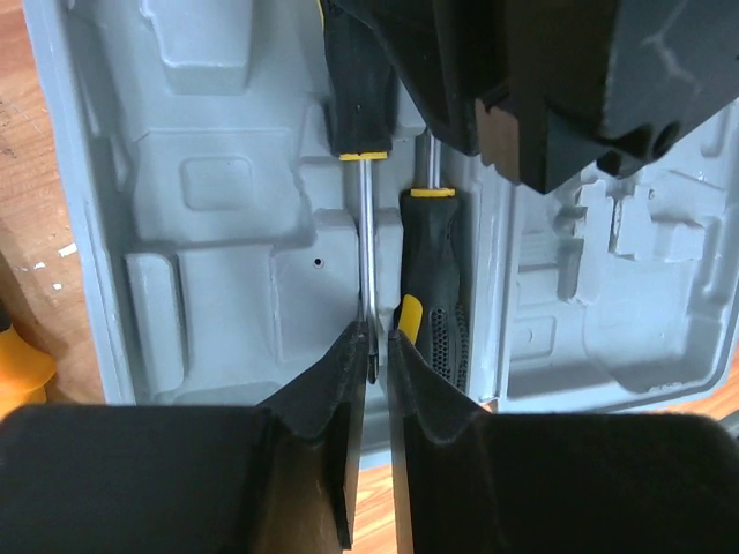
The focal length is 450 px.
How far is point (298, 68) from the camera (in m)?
0.137
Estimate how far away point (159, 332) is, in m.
0.129
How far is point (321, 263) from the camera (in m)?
0.149
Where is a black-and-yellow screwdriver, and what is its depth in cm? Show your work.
Pixel: (432, 312)
Edge pixels: (402, 260), (457, 260)
Span in pixels = 457 - 402 = 55 px
Physical span: about 1.9 cm
Distance = focal length * physical span / span in pixels = 450 * 1.9 / 55 = 15.5 cm
